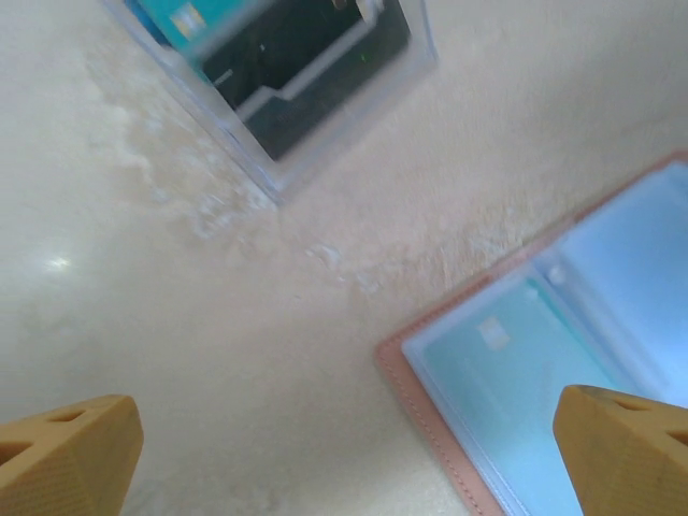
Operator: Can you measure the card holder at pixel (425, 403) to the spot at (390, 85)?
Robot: 0.146 m
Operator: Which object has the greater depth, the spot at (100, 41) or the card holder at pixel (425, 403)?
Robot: the spot at (100, 41)
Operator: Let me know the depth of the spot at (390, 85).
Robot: 0.202 m
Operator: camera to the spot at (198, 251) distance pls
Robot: 0.197 m
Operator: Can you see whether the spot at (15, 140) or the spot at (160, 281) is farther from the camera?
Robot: the spot at (15, 140)
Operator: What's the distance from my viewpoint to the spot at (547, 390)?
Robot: 0.156 m
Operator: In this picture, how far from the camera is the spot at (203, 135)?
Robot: 0.211 m
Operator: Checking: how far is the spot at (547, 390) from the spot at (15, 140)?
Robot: 0.287 m
